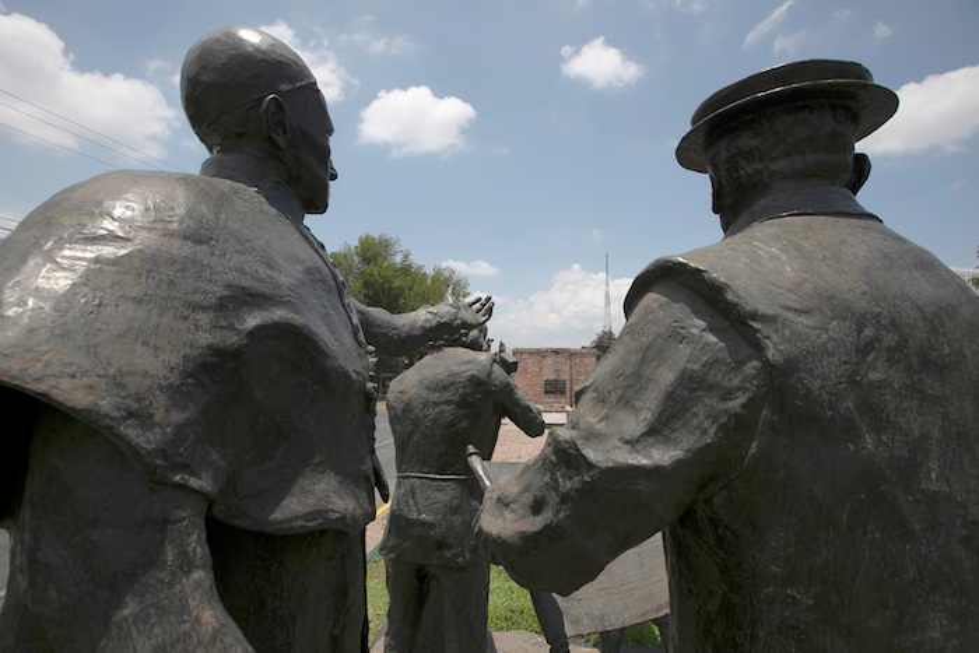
closest to cam between the wide-brimmed hat located at (786, 92) and the spot at pixel (134, 515)? Return JSON.
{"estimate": "spot at pixel (134, 515)"}
Tell me which of the spot at pixel (803, 383) and the hat brim located at (845, 91) sits nearer to the lens. Return JSON.
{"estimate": "spot at pixel (803, 383)"}
Depth reading at the statue's collar located at (799, 206)? I need it in mm. Return JSON.
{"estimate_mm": 1195}
How far are the wide-brimmed hat located at (786, 92) and the statue's collar located at (799, 206) from each other? I need it in mm. Return JSON.
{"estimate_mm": 168}
Along the viewing direction, how far away is the spot at pixel (810, 112)? I need it in mm. Return JSON.
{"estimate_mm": 1205}
how far away is the spot at pixel (698, 327) from the camera in this shot
I need it in mm. Return JSON.
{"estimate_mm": 1056}
How much is the distance from the hat brim located at (845, 91) to the spot at pixel (698, 327)? I need it in mm. Return JSON.
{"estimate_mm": 459}
